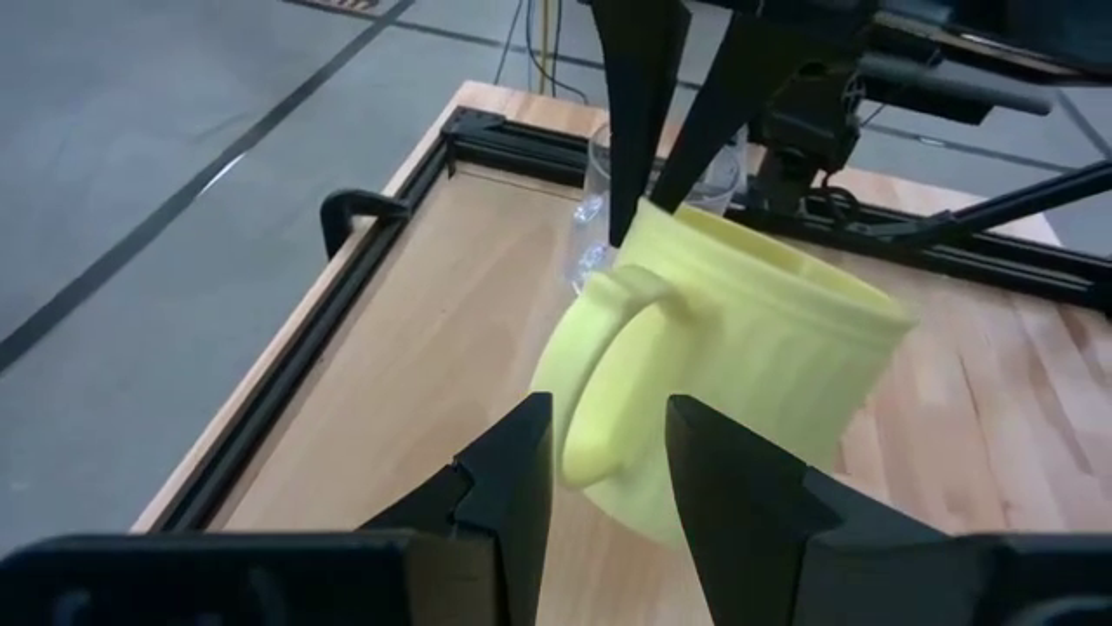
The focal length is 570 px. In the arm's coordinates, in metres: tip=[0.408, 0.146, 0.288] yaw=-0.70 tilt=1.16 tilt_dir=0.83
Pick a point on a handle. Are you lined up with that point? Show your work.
Handle: at (622, 289)
Going straight down, the gripper lands: below the image
Offset right in the image: about 0.002 m
Offset up in the image: about 0.028 m
Image right, in the arm's axes = (cos(yaw), sin(yaw)) = (cos(-0.70), sin(-0.70)) = (0.765, -0.644)
Image up, in the arm's axes = (-sin(yaw), cos(yaw)) = (0.644, 0.765)
Move = offset right * image right + offset up * image up = 0.002 * (0.765, -0.644) + 0.028 * (0.644, 0.765) = (0.020, 0.020) m
Target = tip + move = (0.408, 0.146) + (0.020, 0.020) = (0.428, 0.166) m
Distance to move = sqrt(0.020^2 + 0.020^2) = 0.028 m
Lined up (within 0.02 m)? 0.028 >= 0.02, so no
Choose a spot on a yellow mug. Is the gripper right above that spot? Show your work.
Yellow mug: at (720, 319)
Going straight down, the gripper lands: below the image
Offset right in the image: about 0.028 m
Offset up in the image: about 0.033 m
Image right, in the arm's axes = (cos(yaw), sin(yaw)) = (cos(-0.70), sin(-0.70)) = (0.765, -0.644)
Image up, in the arm's axes = (-sin(yaw), cos(yaw)) = (0.644, 0.765)
Move = offset right * image right + offset up * image up = 0.028 * (0.765, -0.644) + 0.033 * (0.644, 0.765) = (0.043, 0.007) m
Target = tip + move = (0.408, 0.146) + (0.043, 0.007) = (0.451, 0.153) m
Distance to move = sqrt(0.043^2 + 0.007^2) = 0.044 m
Lined up (within 0.02 m)? 0.044 >= 0.02, so no
